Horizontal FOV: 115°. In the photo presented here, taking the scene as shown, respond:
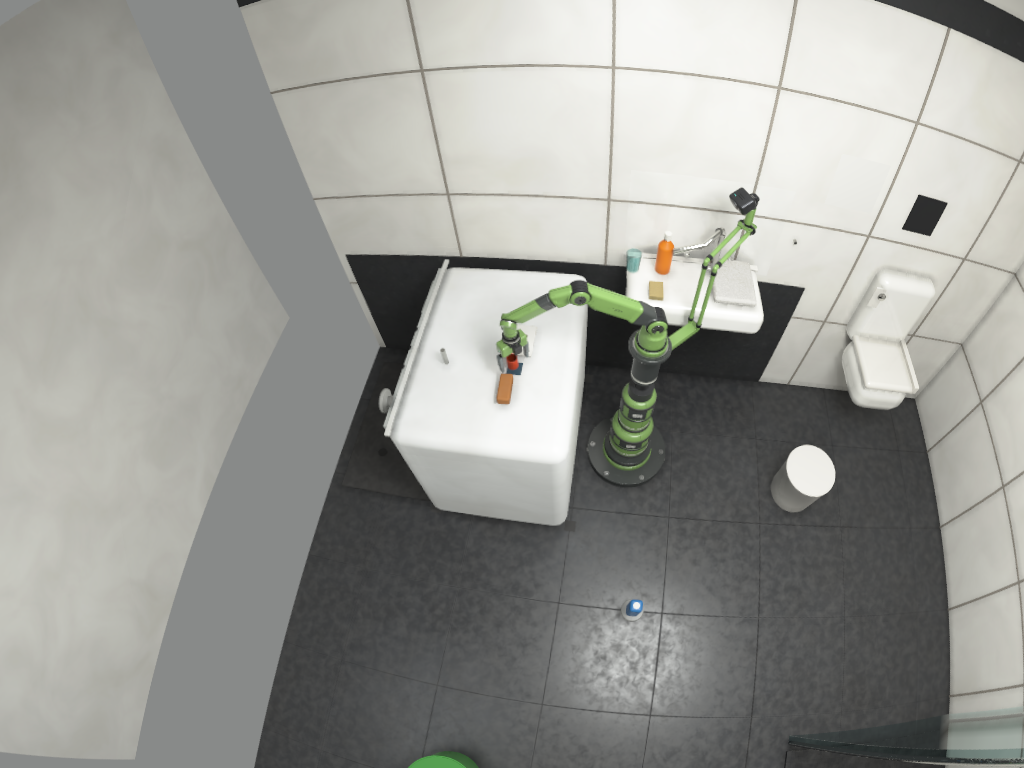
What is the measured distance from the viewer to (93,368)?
1.817m

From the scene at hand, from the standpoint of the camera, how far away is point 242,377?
9.854 feet

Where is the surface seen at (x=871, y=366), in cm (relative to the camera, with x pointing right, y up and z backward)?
(178.9, 8.7, -209.7)

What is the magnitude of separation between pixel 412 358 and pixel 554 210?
878 millimetres

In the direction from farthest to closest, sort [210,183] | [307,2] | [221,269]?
[221,269], [210,183], [307,2]

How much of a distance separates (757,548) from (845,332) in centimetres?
124.4

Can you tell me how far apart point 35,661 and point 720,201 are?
12.072 ft

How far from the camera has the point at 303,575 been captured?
2.430 metres

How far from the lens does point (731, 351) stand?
265.6 centimetres

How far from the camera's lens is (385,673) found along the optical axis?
6.987 feet

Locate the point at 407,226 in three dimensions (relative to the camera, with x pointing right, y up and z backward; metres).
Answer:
(-0.500, 0.754, -2.324)

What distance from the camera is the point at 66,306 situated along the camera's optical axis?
5.314 feet

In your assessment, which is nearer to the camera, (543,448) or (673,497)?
(543,448)

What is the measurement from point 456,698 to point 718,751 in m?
1.255

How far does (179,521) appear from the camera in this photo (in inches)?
96.41

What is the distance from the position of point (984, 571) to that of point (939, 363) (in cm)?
127.1

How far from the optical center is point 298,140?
1952 mm

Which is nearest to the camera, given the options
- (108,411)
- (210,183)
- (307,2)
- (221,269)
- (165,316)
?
(307,2)

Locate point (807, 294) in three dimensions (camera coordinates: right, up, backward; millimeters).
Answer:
(1453, 440, -2189)

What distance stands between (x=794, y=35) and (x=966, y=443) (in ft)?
7.663

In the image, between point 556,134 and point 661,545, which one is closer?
point 556,134

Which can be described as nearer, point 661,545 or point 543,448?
point 543,448

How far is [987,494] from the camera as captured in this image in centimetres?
178.7
